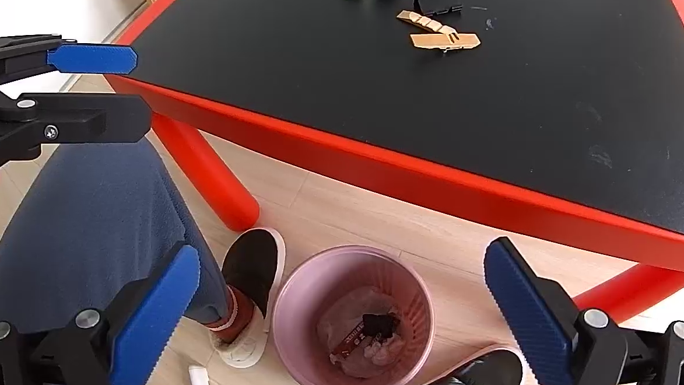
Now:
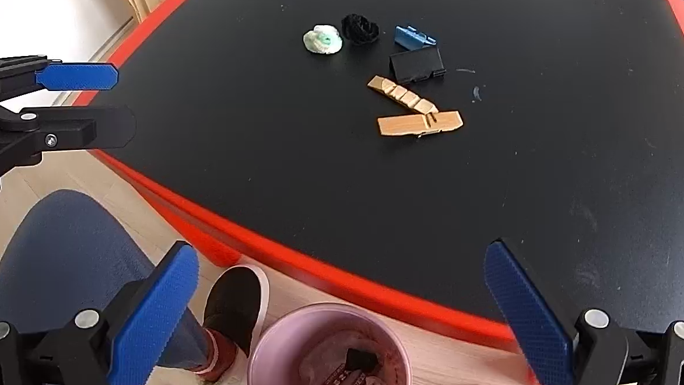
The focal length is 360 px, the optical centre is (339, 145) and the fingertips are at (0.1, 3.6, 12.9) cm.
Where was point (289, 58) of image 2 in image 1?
[321, 2]
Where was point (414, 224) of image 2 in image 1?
[446, 114]
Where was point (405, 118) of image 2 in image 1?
[432, 36]
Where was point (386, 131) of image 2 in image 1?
[417, 44]
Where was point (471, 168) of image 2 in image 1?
[490, 75]
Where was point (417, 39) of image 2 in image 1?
out of view
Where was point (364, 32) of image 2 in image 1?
out of view
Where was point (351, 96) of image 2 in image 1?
[382, 25]
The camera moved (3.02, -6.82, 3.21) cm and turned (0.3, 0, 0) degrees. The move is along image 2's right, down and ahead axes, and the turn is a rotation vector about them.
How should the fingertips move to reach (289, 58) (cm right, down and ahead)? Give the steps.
Same point in image 1: (321, 2)
Lens distortion: too large to triangulate
Depth ≈ 31.9 cm
Right of the camera ≈ -4.5 cm
Down from the camera ≈ -7.9 cm
From the fingertips = (right, down, depth) − fingertips = (-4.5, -7.9, 31.9) − (0.1, 3.6, 12.9) = (-4.6, -11.5, 19.0) cm
Would the fingertips close on that exact spot? no
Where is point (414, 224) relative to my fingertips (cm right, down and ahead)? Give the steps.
Same point in image 1: (446, 114)
Lens distortion: small
Without the rotation = (446, 114) rotated by (-0.3, 0, 0) degrees = (446, 116)
Shift in y = 116 − 224 = -108 px
Pixels from centre = 116 − 145 = -29 px
Depth = (focal length × move down − pixels from centre × move ahead) / shift = (360 × (-6.82) − (-29) × 3.21) / (-108) = (-2455.2 − (-93.09)) / (-108) = -2362.11 / (-108) = 21.9 cm
Right of the camera ≈ 4.7 cm
Down from the camera ≈ 5.0 cm
From the fingertips = (right, down, depth) − fingertips = (4.7, 5.0, 21.9) − (0.1, 3.6, 12.9) = (4.6, 1.4, 9.0) cm
Would the fingertips close on that exact spot? no
